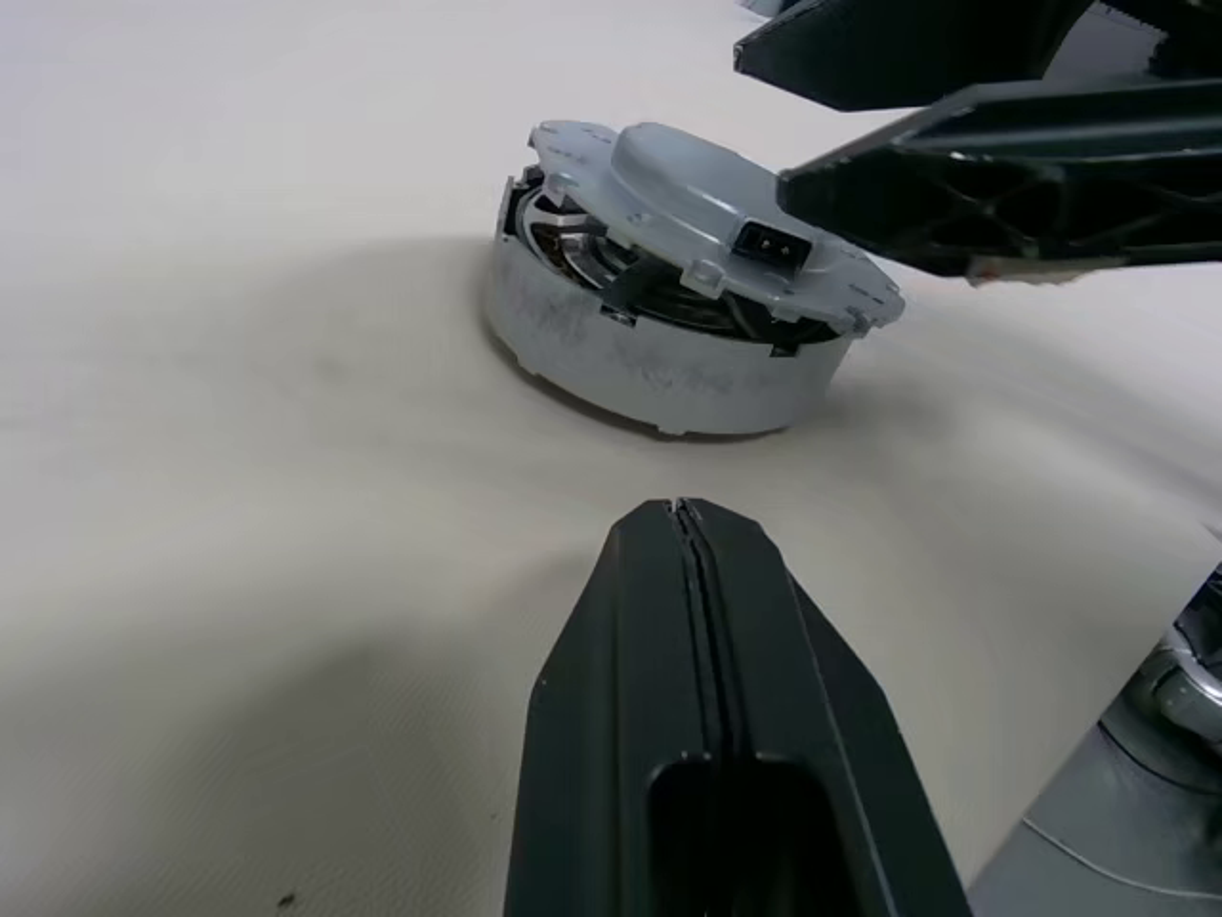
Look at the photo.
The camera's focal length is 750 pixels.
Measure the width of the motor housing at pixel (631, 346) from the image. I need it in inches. ~3.3 inches
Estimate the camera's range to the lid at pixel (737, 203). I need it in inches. ~6.1 inches
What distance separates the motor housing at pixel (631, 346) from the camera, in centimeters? ~15.6 centimeters
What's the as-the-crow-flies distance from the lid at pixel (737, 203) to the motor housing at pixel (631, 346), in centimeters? ~3.7 centimeters
